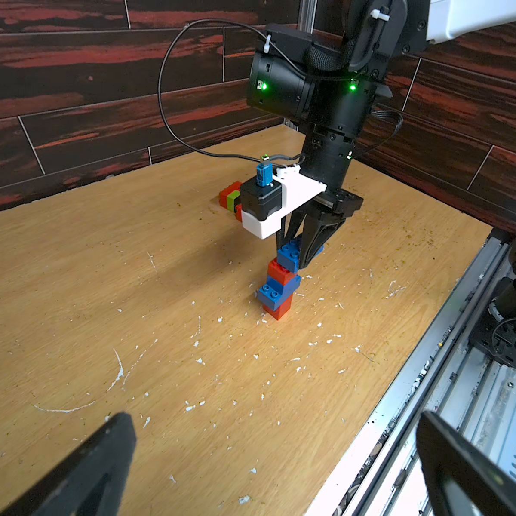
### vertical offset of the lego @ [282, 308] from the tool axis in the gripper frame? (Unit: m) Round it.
The gripper should go 0.17 m down.

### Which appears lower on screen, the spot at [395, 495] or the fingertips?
The spot at [395, 495] is lower in the image.

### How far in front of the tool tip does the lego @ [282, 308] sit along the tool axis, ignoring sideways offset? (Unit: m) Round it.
0.30 m along the approach axis.

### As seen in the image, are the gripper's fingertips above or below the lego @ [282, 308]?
In the image, the gripper's fingertips are below the lego @ [282, 308].

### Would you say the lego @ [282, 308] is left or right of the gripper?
For the lego @ [282, 308], it's right.

